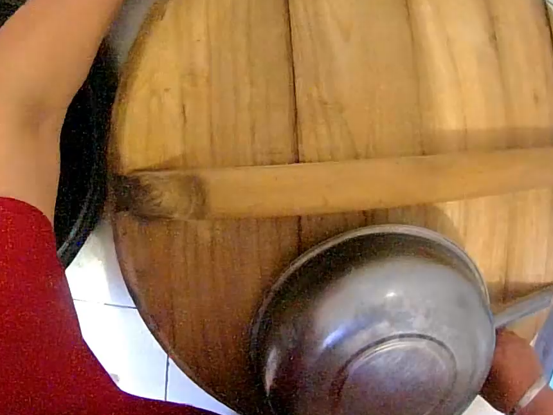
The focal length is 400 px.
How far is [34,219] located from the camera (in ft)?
0.599

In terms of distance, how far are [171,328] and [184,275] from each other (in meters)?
0.050

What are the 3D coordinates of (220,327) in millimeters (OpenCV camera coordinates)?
(-46, 103, 324)

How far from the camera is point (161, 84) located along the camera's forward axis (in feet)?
0.942

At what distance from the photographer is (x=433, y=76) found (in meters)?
0.352

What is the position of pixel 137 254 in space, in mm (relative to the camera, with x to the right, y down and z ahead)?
(-111, 40, 305)

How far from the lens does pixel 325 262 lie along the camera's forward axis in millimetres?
311

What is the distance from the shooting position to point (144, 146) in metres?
0.291

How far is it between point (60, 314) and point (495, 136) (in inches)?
17.21

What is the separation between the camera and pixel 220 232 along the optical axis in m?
0.319

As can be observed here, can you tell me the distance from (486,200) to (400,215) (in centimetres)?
11.1

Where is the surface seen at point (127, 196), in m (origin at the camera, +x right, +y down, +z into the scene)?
(-0.116, -0.007, 0.295)

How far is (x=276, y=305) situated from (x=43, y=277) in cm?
17.6

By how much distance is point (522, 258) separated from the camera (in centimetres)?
42.3

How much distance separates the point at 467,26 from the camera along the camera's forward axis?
0.361 metres

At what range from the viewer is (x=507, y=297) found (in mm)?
432
